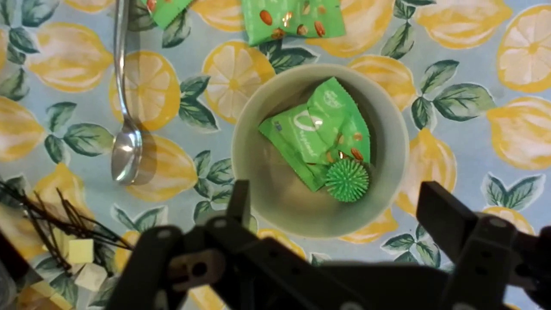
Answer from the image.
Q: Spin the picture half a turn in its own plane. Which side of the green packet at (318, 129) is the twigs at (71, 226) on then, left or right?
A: right
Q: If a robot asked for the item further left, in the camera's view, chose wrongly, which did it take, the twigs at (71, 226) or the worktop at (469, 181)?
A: the worktop
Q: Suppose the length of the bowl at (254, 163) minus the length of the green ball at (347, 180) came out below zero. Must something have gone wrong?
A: yes
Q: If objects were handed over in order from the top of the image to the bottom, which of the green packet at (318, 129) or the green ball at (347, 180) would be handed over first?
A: the green packet
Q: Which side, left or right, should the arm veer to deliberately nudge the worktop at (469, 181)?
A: right
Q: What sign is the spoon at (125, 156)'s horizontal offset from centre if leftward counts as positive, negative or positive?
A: positive
